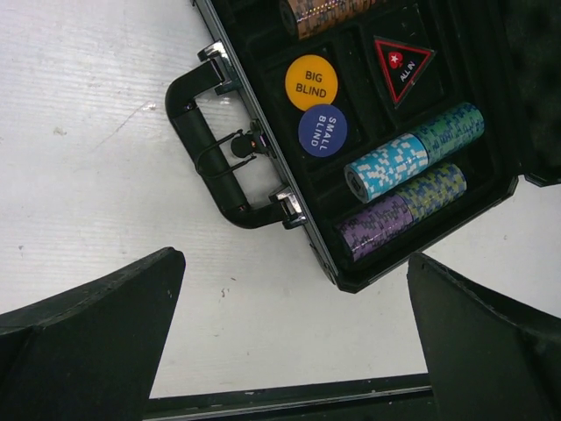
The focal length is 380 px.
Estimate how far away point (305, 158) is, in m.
0.348
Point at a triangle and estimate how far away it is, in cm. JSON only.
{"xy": [405, 59], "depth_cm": 35.3}
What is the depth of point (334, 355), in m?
0.417
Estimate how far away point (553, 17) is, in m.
0.314
